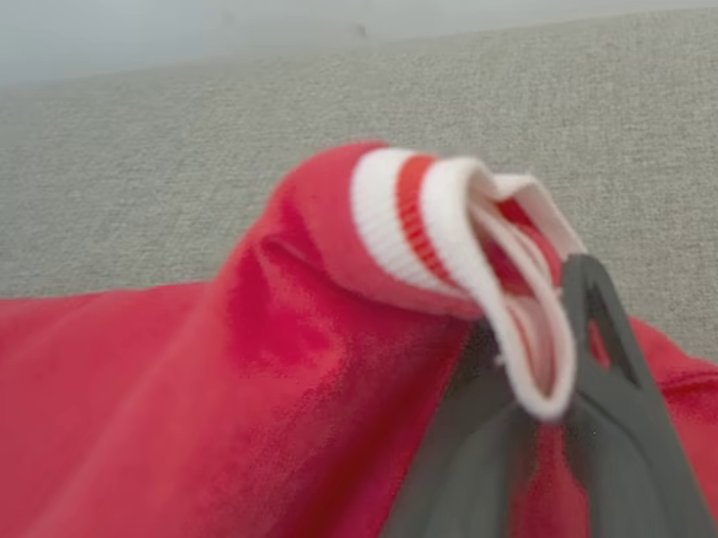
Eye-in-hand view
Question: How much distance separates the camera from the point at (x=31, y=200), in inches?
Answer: Roughly 13.0 inches

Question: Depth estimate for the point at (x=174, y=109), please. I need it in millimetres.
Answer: Roughly 351 millimetres

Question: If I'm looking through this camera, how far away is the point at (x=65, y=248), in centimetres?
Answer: Roughly 29.8 centimetres

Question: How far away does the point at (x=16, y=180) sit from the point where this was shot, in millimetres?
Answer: Roughly 346 millimetres

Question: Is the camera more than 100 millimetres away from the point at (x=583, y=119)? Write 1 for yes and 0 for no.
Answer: 1

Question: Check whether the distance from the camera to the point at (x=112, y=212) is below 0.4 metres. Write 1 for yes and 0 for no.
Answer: 1

